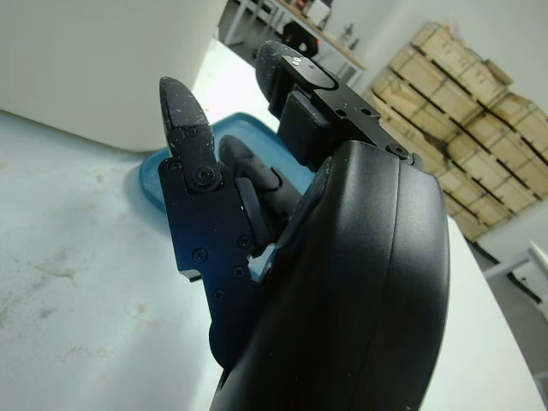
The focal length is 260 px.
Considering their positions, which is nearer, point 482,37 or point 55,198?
point 55,198

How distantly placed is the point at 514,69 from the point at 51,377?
3864 millimetres

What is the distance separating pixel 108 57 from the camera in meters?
0.160

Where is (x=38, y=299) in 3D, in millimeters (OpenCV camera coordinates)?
(-115, 49, 128)

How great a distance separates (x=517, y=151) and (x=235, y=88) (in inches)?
126.41

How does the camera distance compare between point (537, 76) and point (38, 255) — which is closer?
point (38, 255)

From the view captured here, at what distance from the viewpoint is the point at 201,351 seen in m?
0.157

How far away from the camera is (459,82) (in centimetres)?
259.7

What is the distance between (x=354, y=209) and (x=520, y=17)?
3.902 m

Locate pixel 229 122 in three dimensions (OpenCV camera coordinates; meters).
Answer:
(-0.050, -0.107, 0.346)

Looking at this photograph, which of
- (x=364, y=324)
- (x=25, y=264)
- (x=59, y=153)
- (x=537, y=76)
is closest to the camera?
(x=364, y=324)

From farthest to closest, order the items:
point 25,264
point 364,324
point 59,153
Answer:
1. point 59,153
2. point 25,264
3. point 364,324

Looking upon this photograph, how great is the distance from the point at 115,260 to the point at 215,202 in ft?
0.392

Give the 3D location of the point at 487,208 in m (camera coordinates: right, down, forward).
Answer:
(2.374, 0.065, 2.727)

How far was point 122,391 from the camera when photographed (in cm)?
12.4

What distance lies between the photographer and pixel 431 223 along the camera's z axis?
0.211 ft

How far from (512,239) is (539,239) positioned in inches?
9.11

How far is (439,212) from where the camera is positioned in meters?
0.067

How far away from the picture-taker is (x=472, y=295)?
0.445 metres

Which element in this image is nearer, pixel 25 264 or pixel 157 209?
pixel 25 264

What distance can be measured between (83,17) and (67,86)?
0.045 m

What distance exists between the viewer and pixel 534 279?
271.5cm

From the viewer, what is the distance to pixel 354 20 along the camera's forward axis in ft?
10.306
